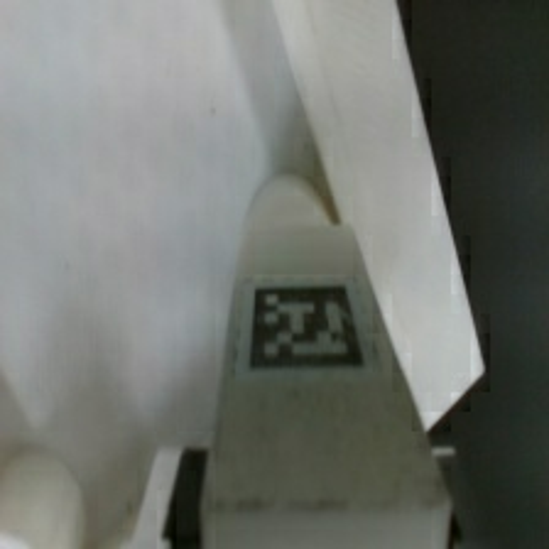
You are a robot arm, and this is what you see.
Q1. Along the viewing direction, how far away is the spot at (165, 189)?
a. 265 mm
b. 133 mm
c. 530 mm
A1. b

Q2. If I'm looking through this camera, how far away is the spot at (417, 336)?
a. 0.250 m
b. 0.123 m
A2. b

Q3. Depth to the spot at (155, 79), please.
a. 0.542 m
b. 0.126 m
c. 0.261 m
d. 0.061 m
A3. b

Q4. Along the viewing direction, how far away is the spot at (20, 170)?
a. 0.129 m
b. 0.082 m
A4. a

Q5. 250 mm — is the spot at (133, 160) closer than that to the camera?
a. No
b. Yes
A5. b

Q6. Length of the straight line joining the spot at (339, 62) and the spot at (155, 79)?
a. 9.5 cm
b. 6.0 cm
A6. b

